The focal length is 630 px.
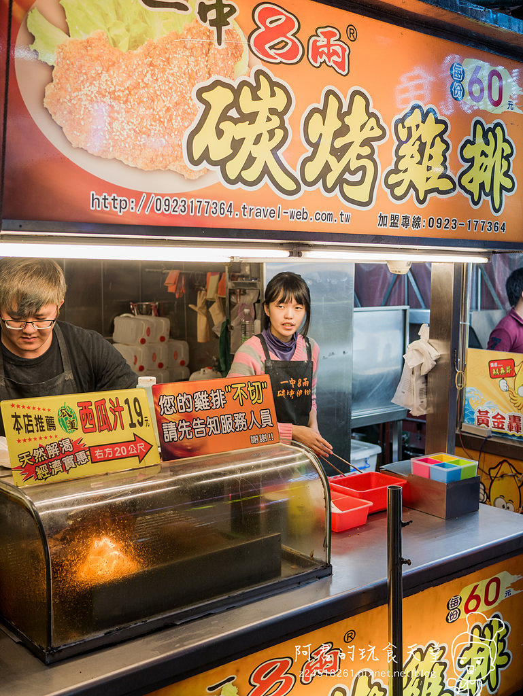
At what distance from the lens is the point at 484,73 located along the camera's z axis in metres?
2.84

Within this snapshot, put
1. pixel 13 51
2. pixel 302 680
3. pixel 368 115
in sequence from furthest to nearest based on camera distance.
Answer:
pixel 368 115 > pixel 302 680 > pixel 13 51

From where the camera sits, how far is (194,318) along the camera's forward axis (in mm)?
7312

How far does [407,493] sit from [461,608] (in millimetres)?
536

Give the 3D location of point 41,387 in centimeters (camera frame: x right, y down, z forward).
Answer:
(-105, 19, 302)

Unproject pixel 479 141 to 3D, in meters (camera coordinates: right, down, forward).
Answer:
(0.97, -0.92, 2.84)

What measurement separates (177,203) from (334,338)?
3771mm

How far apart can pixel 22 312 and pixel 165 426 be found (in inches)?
43.6

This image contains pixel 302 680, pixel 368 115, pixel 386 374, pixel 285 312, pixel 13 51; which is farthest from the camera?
pixel 386 374

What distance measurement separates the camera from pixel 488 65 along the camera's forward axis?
2.84 metres

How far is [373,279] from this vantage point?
745 centimetres

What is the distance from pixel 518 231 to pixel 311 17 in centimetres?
146

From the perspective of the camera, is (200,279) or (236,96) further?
(200,279)

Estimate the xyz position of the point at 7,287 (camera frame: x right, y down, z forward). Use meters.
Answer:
(-1.13, -0.27, 2.81)

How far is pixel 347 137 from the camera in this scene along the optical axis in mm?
2400

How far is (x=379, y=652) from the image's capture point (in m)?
2.25

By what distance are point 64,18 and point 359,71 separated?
1131 mm

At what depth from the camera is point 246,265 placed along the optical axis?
564 cm

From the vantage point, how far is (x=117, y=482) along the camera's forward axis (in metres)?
1.89

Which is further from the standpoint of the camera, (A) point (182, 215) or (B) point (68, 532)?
(A) point (182, 215)

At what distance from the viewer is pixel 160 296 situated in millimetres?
7789

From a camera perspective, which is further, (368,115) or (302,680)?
(368,115)

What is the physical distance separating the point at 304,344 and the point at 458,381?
120 centimetres
